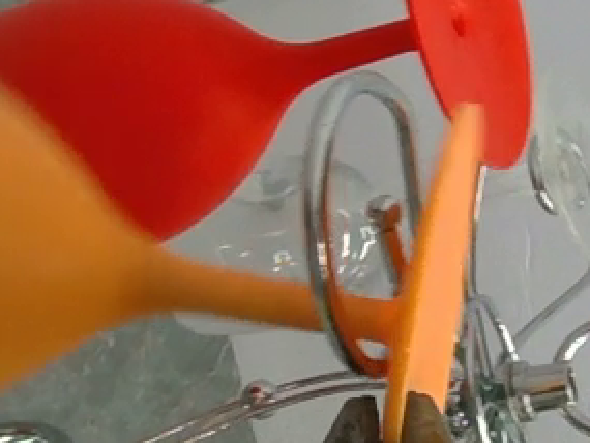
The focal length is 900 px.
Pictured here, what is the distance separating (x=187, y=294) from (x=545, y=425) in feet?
1.890

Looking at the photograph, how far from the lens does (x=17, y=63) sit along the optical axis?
0.256 m

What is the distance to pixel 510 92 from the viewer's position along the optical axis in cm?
23.2

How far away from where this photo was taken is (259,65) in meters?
0.246

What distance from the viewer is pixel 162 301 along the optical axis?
14.6 centimetres

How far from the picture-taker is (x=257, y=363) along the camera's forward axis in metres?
0.746

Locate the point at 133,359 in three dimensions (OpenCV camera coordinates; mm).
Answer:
(-107, 94, 616)

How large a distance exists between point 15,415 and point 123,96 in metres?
0.326

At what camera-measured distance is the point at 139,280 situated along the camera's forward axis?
0.145 meters

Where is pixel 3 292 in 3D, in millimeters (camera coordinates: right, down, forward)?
(-43, 11, 139)

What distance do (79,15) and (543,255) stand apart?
0.477 m

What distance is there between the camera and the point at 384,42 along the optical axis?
0.755ft

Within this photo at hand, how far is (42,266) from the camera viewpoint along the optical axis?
5.55 inches

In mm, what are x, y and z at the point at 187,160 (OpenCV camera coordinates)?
(-28, -16, 249)

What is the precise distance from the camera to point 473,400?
9.23 inches
